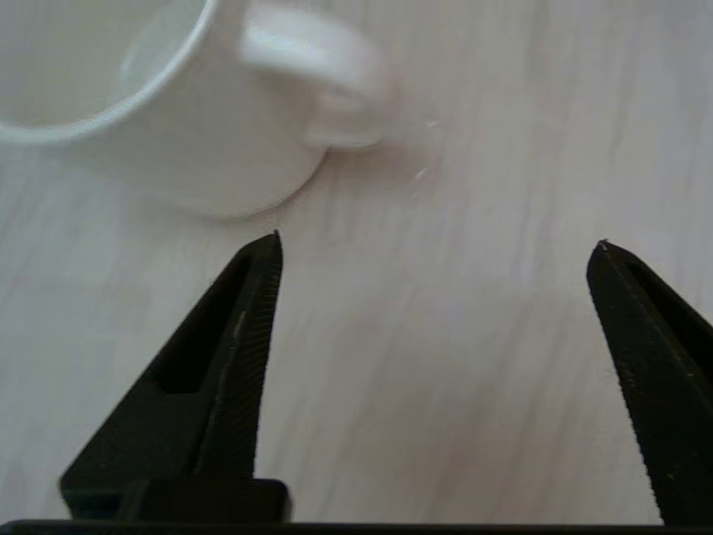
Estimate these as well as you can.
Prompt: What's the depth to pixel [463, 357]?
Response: ~18.0cm

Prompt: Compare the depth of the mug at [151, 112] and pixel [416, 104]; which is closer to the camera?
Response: the mug at [151, 112]

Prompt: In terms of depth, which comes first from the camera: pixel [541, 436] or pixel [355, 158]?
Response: pixel [541, 436]

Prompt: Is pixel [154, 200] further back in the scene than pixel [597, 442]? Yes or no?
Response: yes

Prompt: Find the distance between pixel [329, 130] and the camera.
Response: ~17.3cm

